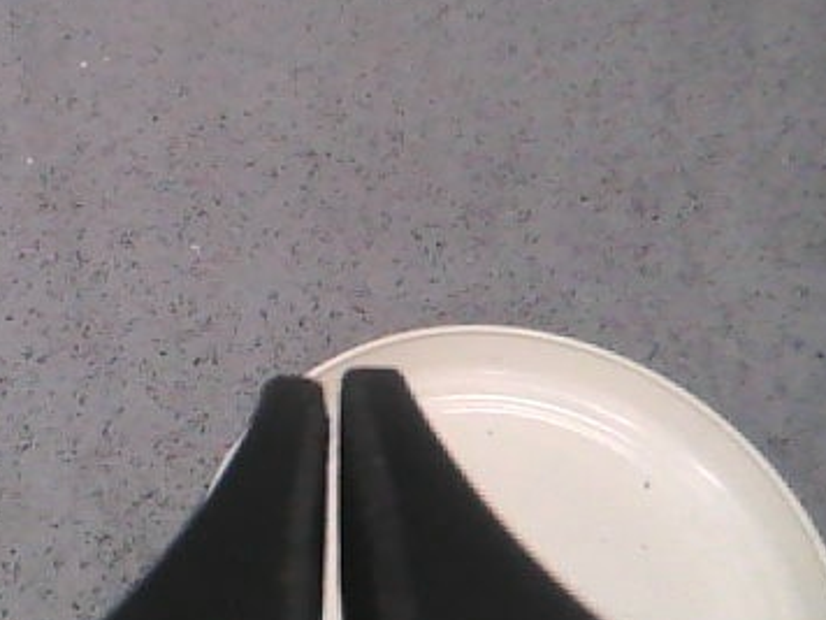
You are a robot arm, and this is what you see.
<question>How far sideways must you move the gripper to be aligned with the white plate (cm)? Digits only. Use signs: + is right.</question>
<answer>10.7</answer>
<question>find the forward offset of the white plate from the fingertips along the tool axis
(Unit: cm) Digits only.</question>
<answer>21.1</answer>
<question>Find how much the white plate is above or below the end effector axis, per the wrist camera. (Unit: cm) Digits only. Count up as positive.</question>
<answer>-17.7</answer>
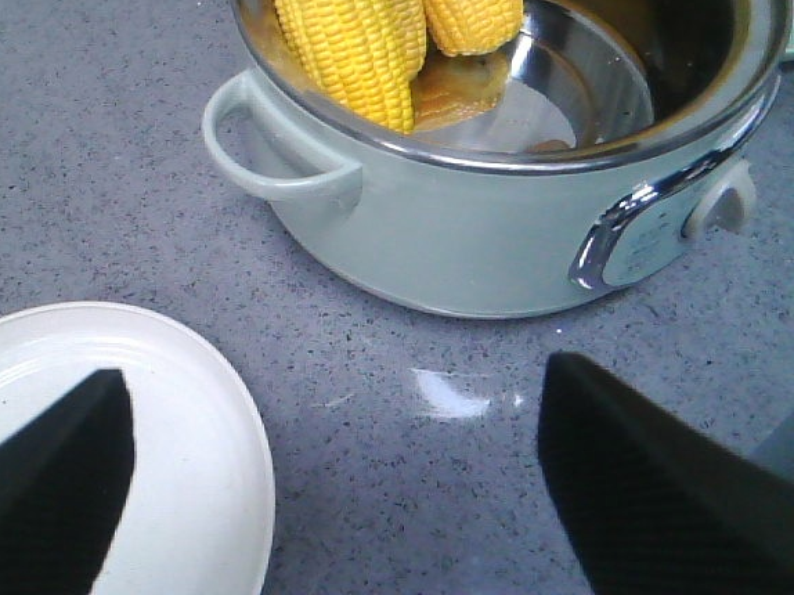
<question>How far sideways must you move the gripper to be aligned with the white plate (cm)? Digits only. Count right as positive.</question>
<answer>-5.9</answer>
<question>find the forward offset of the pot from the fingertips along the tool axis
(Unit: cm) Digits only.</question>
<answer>13.8</answer>
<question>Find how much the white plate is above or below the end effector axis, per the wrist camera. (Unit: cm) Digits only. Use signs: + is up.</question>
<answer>-15.5</answer>
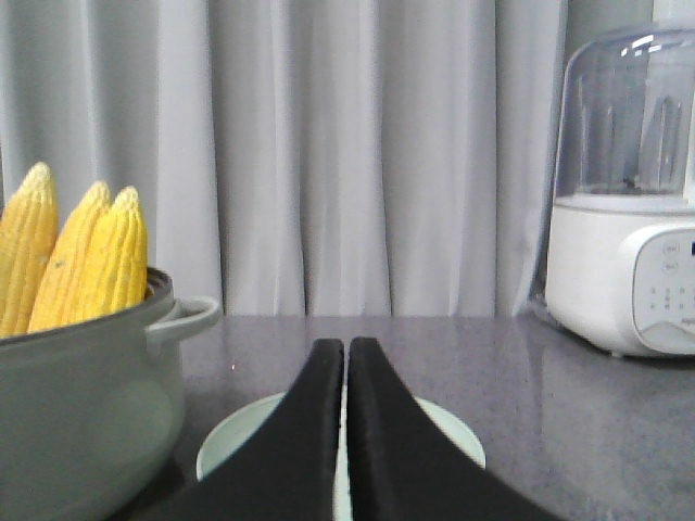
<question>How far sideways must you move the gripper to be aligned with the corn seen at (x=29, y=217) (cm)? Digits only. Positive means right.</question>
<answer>-25.0</answer>
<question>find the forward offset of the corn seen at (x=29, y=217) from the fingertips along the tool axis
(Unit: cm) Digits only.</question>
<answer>31.1</answer>
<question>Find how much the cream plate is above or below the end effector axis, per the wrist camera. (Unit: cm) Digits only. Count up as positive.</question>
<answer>-20.9</answer>
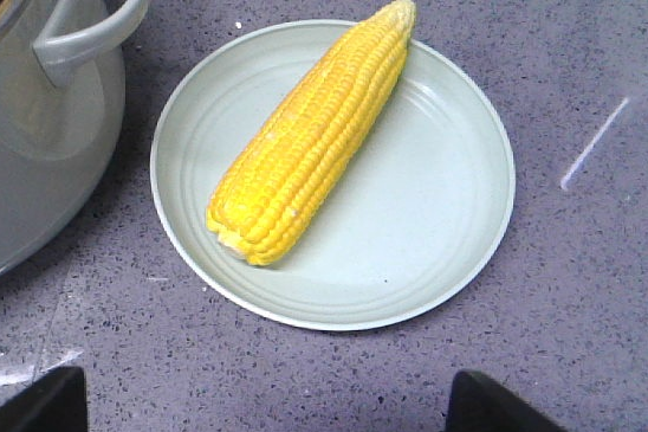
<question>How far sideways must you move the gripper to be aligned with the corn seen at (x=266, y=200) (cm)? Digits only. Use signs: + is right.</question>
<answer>-0.2</answer>
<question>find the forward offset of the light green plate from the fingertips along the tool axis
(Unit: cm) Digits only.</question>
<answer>21.2</answer>
